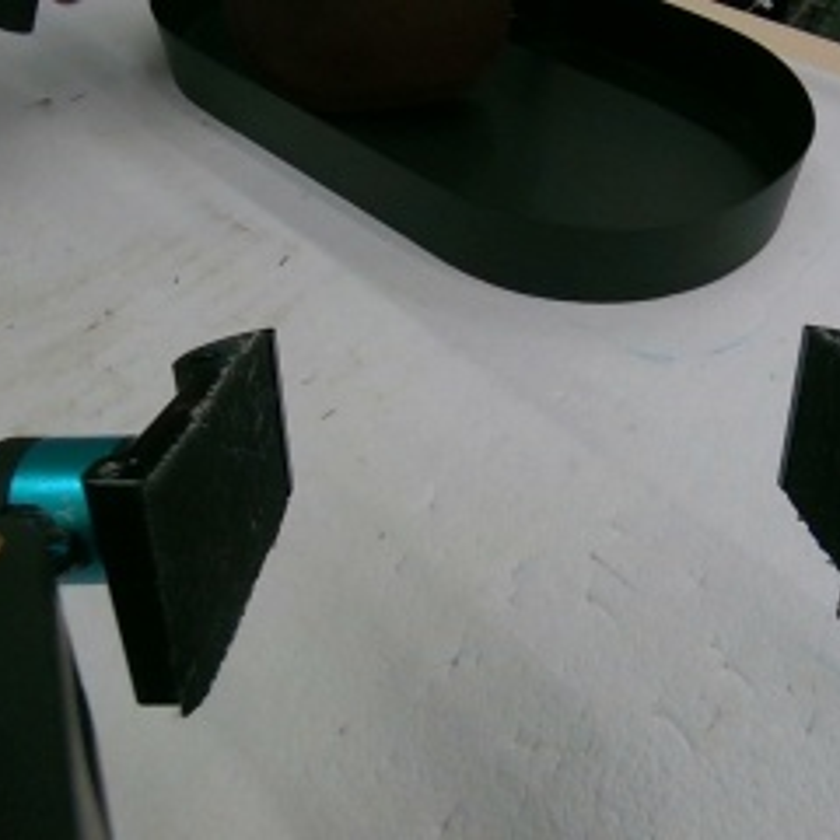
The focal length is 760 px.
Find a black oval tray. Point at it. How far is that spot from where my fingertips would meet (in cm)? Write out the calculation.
Where the fingertips would meet: pixel (535, 463), depth ≈ 11.2 cm
Black oval tray: pixel (593, 183), depth ≈ 28.5 cm
Forward = object depth - fingertip depth = 28.5 - 11.2 = 17.3 cm
Right of the fingertips ≈ 3.5 cm
Down from the fingertips ≈ -9.5 cm
Distance = sqrt(forward^2 + right^2 + down^2) = sqrt(17.3^2 + 3.5^2 + (-9.5)^2) = 20.0 cm
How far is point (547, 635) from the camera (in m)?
0.175
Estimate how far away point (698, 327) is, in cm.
23.8
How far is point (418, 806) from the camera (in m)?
0.152
